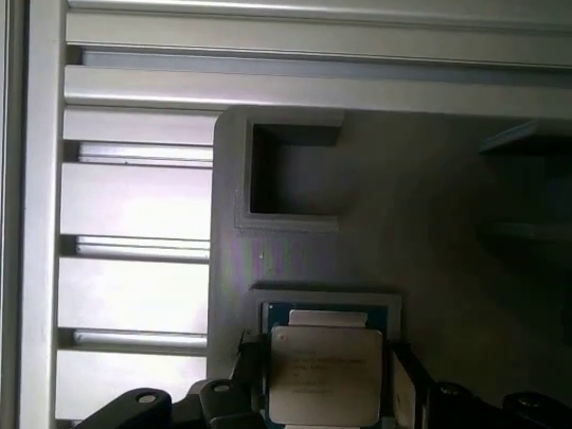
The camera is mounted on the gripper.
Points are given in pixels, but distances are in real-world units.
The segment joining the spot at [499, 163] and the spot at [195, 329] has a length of 14cm.
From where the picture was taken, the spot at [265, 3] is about 18cm away.
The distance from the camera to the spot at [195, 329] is 18cm.
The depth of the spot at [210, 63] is 18cm.
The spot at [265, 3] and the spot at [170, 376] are 16cm apart.
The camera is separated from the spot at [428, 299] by 17cm.
